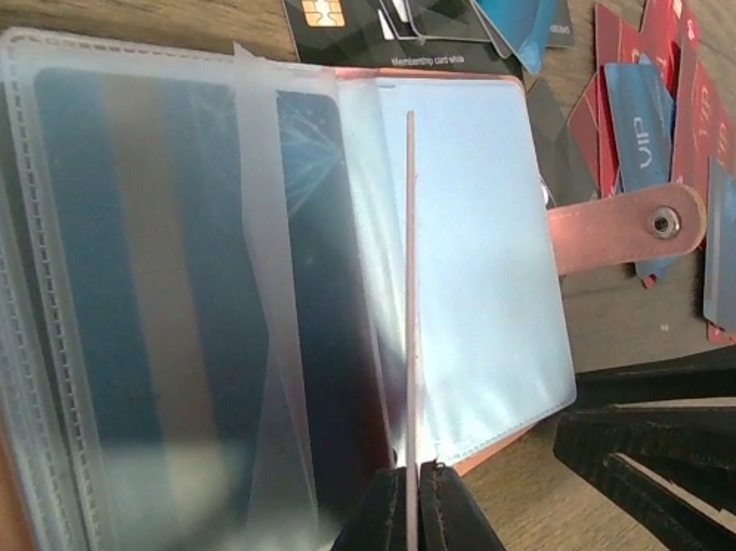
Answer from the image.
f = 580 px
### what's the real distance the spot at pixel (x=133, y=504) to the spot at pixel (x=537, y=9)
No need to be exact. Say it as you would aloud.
seven inches

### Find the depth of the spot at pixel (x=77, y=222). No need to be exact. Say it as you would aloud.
three inches

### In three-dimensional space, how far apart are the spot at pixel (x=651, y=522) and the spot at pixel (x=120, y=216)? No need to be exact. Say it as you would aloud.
six inches

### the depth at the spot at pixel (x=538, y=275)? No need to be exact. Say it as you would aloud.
seven inches

